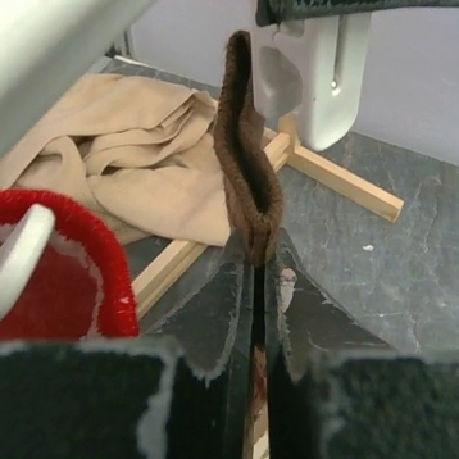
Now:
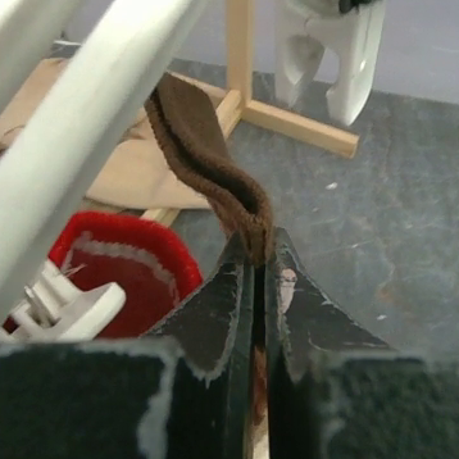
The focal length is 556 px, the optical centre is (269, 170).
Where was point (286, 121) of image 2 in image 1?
[331, 173]
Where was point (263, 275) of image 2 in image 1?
on the gripper
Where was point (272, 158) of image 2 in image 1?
[311, 208]
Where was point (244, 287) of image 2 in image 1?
on the gripper
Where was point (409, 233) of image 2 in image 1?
[442, 313]
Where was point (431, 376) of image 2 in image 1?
on the gripper
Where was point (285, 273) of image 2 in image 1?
on the gripper
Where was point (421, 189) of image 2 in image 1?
out of view
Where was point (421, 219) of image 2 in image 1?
[457, 300]
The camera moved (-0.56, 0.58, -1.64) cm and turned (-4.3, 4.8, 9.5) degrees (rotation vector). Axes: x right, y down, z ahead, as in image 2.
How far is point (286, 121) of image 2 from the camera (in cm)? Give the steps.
Match in image 1: (331, 173)
Lens distortion: small
With the camera's turn undone = (331, 173) rotated by (4.3, -4.8, -9.5) degrees = (281, 125)
Parallax in x = 281 - 286 = -5 px, too small to triangulate
Depth ≈ 59.5 cm
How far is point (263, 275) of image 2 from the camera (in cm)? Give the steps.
Match in image 1: it moves with the camera, so can't triangulate
Depth ≈ 11.2 cm
